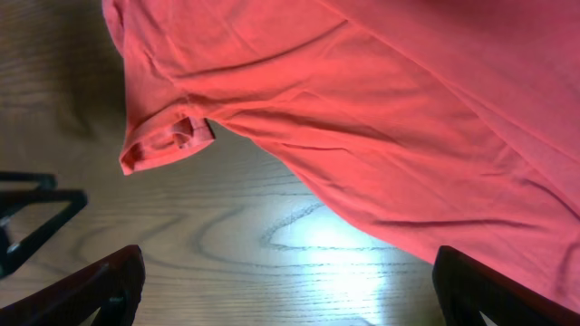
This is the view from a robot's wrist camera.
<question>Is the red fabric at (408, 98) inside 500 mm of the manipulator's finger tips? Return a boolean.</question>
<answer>True</answer>
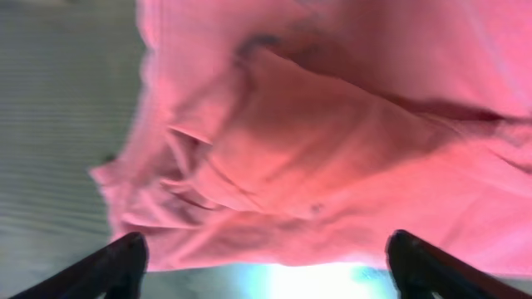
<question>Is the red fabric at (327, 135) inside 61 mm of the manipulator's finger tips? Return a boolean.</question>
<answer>False</answer>
